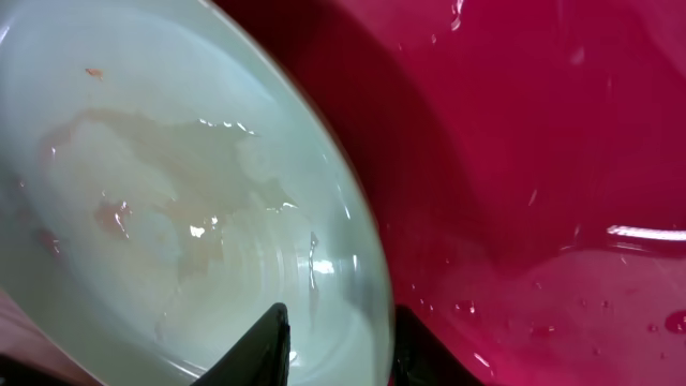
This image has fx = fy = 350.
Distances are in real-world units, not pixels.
Q: distance between the spot at 178,135 and the spot at 229,67?
A: approx. 0.030 meters
Q: What is the distance between the spot at 84,298 and the spot at 654,180, measured point to point?
A: approx. 0.200 meters
Q: At what distance from the camera does the spot at 504,19 appear?
A: approx. 0.069 meters
Q: Between the spot at 654,180 and the spot at 178,135, what's closest to the camera?
A: the spot at 654,180
Q: Given the spot at 229,67 and the spot at 84,298, return the one farther from the camera.
A: the spot at 84,298
